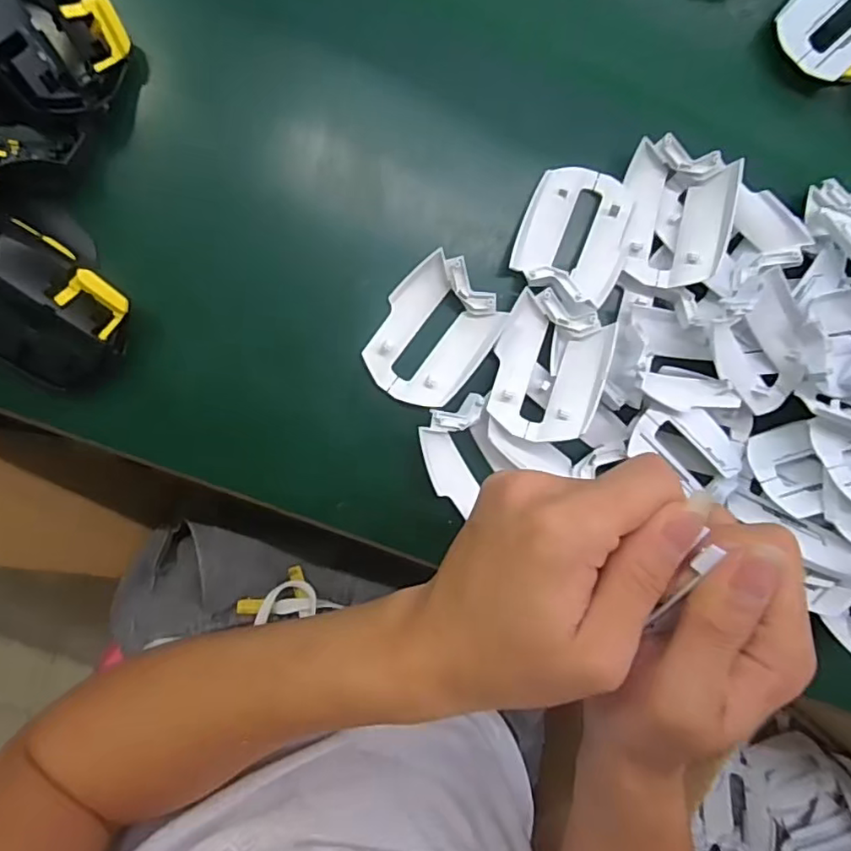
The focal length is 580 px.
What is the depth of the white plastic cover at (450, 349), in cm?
32.4
